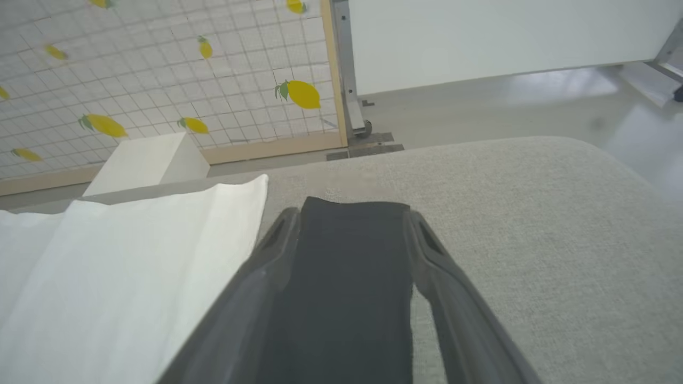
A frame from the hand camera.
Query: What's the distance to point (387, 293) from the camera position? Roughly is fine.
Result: 19 centimetres or so.
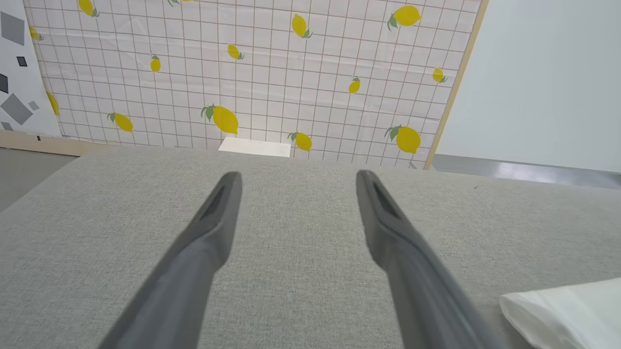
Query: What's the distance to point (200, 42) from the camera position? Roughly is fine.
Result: 75 centimetres or so.
